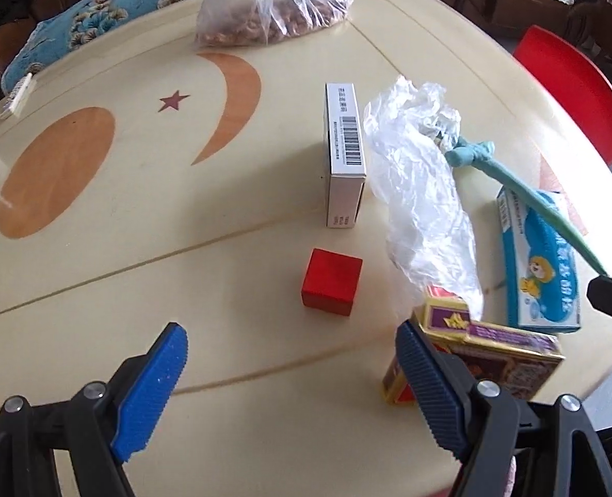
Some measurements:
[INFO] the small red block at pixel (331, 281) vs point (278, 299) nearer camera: The small red block at pixel (331, 281).
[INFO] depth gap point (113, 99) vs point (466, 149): 106 millimeters.
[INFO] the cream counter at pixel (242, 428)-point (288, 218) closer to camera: The cream counter at pixel (242, 428).
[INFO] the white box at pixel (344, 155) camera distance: 173 millimeters.
